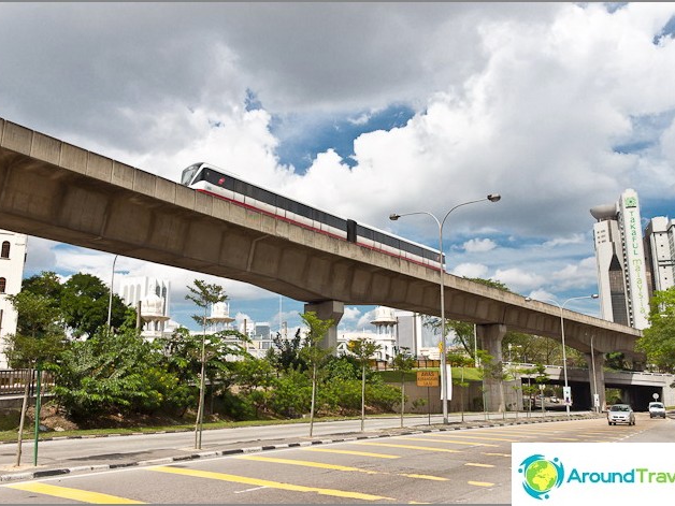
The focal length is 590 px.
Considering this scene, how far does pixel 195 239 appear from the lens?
90.2ft

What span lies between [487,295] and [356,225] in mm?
12545

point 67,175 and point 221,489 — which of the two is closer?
point 221,489

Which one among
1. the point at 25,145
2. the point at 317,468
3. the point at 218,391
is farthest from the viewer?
the point at 218,391

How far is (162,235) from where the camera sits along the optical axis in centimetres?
2601

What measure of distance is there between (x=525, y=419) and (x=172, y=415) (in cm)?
2292

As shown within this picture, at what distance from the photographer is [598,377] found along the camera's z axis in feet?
253

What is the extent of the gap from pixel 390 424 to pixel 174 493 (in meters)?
22.8

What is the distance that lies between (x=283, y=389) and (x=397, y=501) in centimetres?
2765

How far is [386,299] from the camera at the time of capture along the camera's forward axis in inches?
1589

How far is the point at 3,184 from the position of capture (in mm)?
20506

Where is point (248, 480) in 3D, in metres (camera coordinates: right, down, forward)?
(-1.74, 4.46, 11.44)

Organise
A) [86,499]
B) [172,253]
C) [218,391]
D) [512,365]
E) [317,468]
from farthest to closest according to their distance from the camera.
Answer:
[512,365], [218,391], [172,253], [317,468], [86,499]

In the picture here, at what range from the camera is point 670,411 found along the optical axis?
2918 inches

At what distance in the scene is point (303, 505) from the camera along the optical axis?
9009mm

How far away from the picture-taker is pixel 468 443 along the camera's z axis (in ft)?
64.4

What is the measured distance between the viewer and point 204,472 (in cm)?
1269

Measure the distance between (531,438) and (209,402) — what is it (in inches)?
686

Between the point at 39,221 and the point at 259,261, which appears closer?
the point at 39,221

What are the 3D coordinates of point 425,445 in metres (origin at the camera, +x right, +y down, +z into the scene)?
(2.78, 6.12, 18.66)

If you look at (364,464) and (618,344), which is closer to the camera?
(364,464)

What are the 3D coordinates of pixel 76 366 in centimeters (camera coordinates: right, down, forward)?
(-1160, 507, 2591)

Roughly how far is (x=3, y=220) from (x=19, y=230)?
1352mm
